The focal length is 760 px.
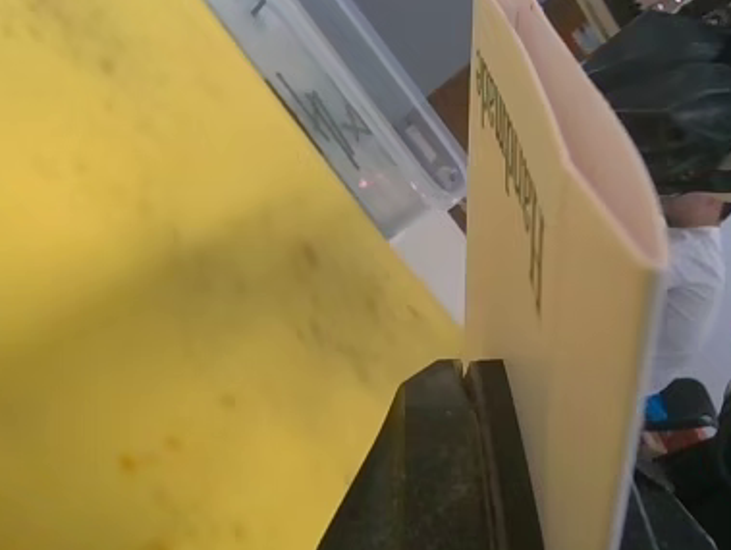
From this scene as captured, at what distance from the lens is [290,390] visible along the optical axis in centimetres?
27.0

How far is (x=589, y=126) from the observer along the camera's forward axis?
63 millimetres

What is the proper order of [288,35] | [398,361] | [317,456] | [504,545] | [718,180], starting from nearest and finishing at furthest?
1. [504,545]
2. [718,180]
3. [317,456]
4. [398,361]
5. [288,35]

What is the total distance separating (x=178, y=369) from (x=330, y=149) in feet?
0.819

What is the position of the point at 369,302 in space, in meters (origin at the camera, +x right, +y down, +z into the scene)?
(0.002, 0.013, 0.363)

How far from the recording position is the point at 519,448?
2.62 inches

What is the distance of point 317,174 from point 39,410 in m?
0.249

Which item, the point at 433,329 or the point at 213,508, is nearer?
the point at 213,508

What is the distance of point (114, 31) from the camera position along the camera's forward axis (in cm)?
32.5

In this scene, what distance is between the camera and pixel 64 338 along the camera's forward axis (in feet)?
0.671

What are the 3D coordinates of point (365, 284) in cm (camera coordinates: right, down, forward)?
(0.0, 0.5, 37.4)

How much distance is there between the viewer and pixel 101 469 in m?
0.185

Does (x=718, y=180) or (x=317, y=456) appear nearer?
(x=718, y=180)

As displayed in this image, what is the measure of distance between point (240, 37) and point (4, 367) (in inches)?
12.10

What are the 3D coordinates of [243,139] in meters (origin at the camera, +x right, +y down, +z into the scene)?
(-0.056, -0.062, 0.362)

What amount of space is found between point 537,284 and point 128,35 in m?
0.309

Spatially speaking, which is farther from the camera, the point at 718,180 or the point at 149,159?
the point at 149,159

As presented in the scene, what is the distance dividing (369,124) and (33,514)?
0.323 m

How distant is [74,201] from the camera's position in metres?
0.241

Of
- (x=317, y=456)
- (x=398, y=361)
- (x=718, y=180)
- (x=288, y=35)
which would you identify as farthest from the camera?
(x=288, y=35)

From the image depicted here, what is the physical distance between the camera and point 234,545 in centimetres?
20.3

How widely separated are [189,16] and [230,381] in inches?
9.22

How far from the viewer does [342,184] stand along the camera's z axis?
43.6 centimetres
